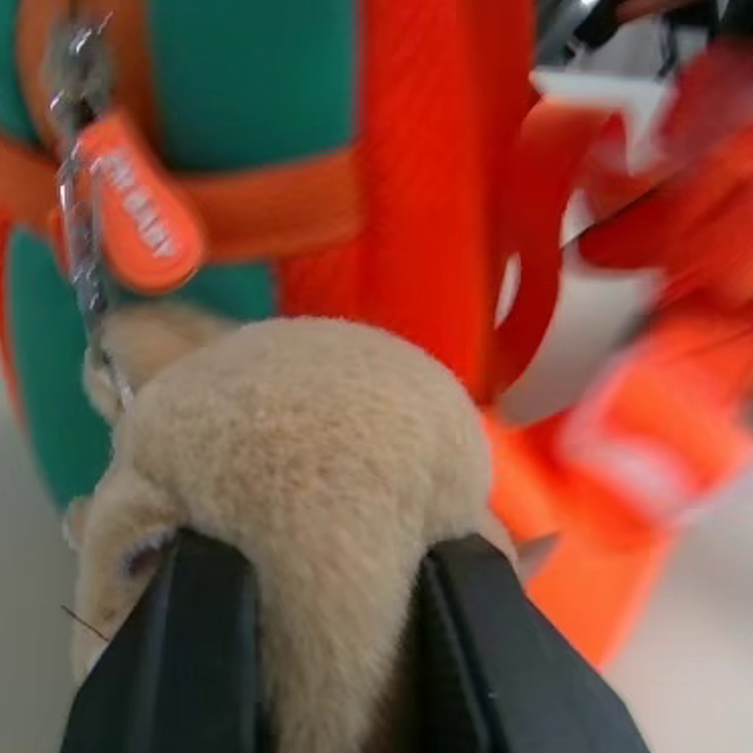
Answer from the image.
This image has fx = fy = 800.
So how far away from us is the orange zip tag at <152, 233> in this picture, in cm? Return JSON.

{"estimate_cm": 11.4}

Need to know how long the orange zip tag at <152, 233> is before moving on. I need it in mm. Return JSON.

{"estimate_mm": 27}

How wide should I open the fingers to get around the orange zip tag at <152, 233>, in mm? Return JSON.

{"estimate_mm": 12}

